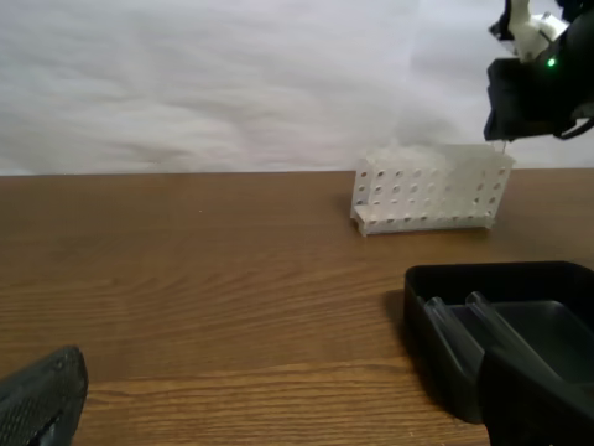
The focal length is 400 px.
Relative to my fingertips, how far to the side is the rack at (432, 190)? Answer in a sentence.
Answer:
With respect to the gripper tips, the lateral displacement of the rack at (432, 190) is 17.2 cm to the right.
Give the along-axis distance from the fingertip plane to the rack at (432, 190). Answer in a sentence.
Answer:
The forward offset of the rack at (432, 190) from the gripper's fingertips along the approach axis is 38.1 cm.
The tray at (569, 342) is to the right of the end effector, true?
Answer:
Yep
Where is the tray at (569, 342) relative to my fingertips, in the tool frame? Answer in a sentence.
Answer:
In the end effector's frame, the offset from the fingertips to the tray at (569, 342) is 24.7 cm to the right, 17.0 cm down and 19.9 cm forward.
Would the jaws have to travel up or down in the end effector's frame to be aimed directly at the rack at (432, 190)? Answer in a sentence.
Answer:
For pointing at the rack at (432, 190), the required vertical shift in the gripper's frame is down.
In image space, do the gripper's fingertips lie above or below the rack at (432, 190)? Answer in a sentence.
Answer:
In the photo, the gripper's fingertips are below the rack at (432, 190).
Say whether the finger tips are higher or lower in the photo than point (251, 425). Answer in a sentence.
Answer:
The finger tips are higher in the photo.
